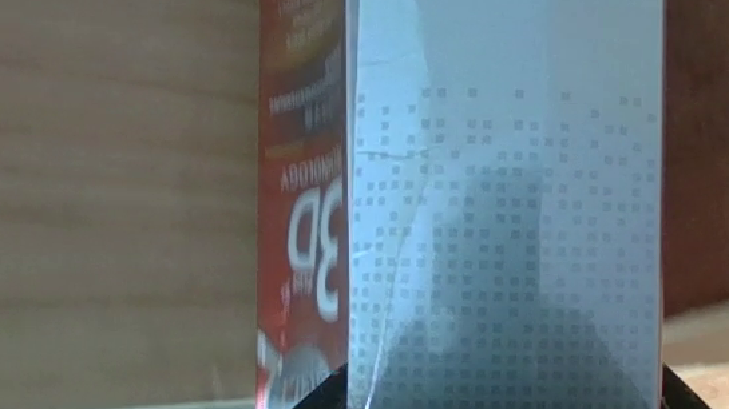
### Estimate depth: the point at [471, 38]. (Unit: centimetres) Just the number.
10.8

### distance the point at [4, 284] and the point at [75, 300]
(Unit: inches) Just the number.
0.6

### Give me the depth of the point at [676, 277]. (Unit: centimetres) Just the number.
14.3

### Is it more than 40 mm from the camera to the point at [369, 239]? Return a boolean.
True

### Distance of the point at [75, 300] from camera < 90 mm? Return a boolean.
False

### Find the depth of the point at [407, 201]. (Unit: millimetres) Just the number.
107

